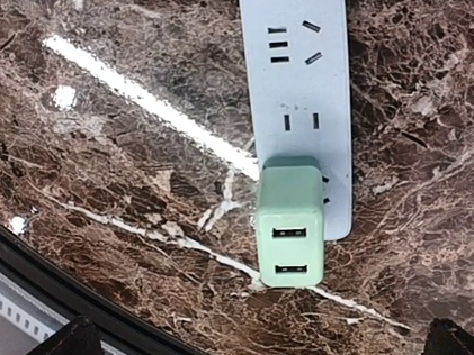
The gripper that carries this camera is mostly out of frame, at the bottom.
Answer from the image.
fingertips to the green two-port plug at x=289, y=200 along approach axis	5.7 centimetres.
